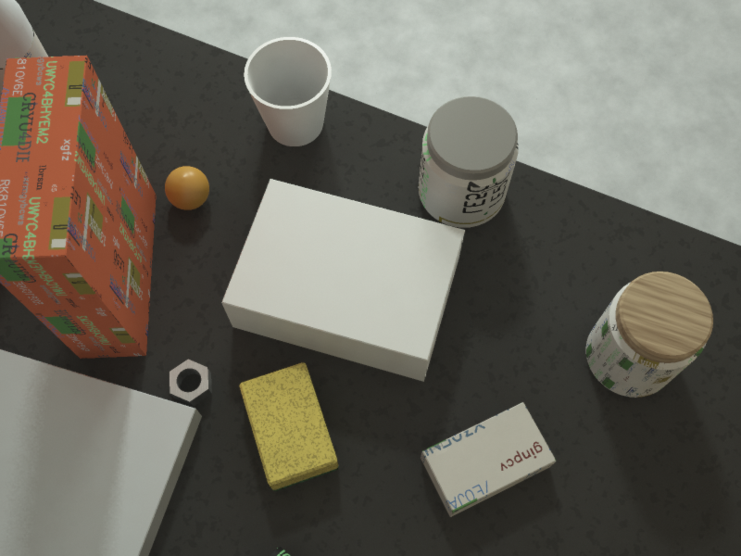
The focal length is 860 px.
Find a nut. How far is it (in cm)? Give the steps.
Location: (182, 374)
Edge pixels: (172, 395), (209, 370)
Size in the image = √((209 - 172)² + (395 - 370)²) = 45 px
Physical size ≈ 3.6 cm
Distance = focal length × physical size / size in the image = 860 × 3.6 / 45 = 68.8 cm
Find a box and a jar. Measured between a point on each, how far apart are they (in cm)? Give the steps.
Box: at (487, 459), depth ≈ 67.6 cm
Jar: at (467, 161), depth ≈ 69.8 cm
Difference across the image ≈ 23.8 cm
Depth difference = 69.8 - 67.6 = 2.2 cm
Straight-line distance = √(difference across the image² + depth difference²) = √(23.8² + 2.2²) = 23.9 cm
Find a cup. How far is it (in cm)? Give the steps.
Location: (288, 84)
Edge pixels: (271, 40), (318, 134)
Size in the image = √((318 - 271)² + (134 - 40)²) = 105 px
Physical size ≈ 9.5 cm
Distance = focal length × physical size / size in the image = 860 × 9.5 / 105 = 77.8 cm
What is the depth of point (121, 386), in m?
0.702
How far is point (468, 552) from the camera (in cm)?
67.6
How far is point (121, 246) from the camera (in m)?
0.678
